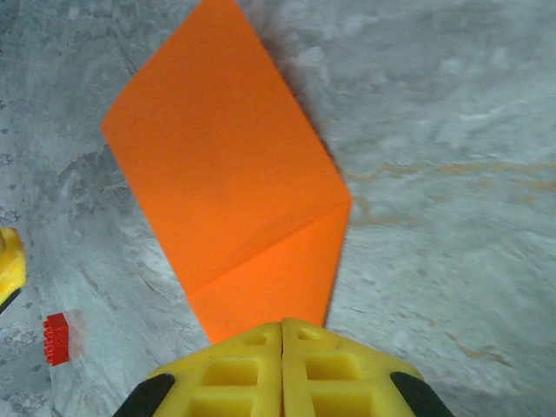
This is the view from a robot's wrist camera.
[INFO] the spot at pixel 365,327 depth from viewpoint: 119 millimeters.
[INFO] 3D distance between the spot at pixel 378,261 and the spot at pixel 365,327: 25 millimeters.
[INFO] dist the spot at pixel 493,211 to the spot at pixel 407,201: 23 millimeters.
[INFO] estimated 3D distance, the spot at pixel 239,215 to the spot at pixel 312,232: 34 millimeters.
[INFO] the spot at pixel 147,106 vs the spot at pixel 312,232 closest: The spot at pixel 312,232.
[INFO] the spot at pixel 493,211 distance to camera: 88 millimeters.
[INFO] the spot at pixel 378,261 distance from lens: 113 millimeters.
